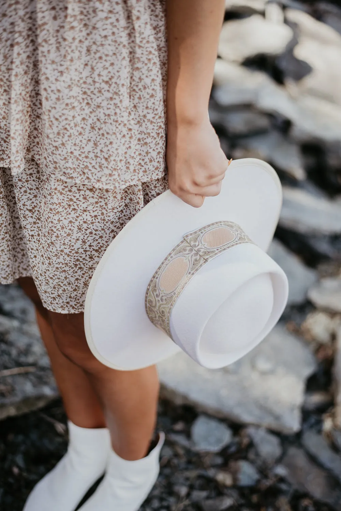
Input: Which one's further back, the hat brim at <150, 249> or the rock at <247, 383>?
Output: Looks like the rock.
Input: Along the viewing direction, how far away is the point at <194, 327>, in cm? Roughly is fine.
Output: Depth: 100 centimeters.
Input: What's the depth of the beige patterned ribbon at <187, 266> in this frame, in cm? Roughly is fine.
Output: Roughly 101 centimeters from the viewpoint.
